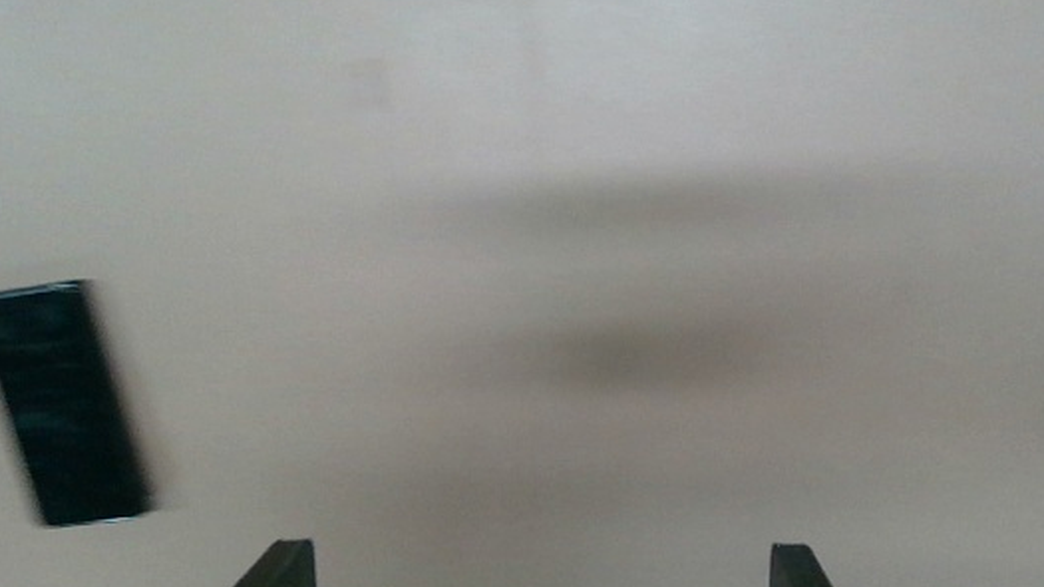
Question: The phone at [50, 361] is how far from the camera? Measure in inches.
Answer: 18.7

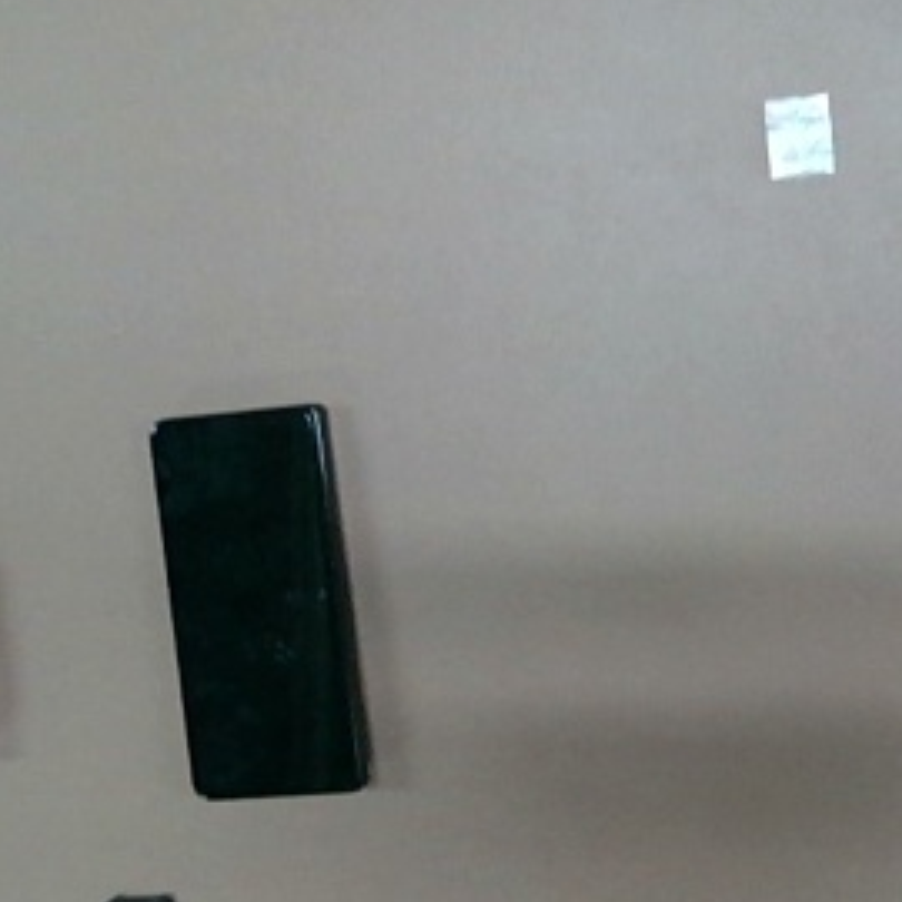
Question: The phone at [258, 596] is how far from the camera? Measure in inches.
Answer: 20.5

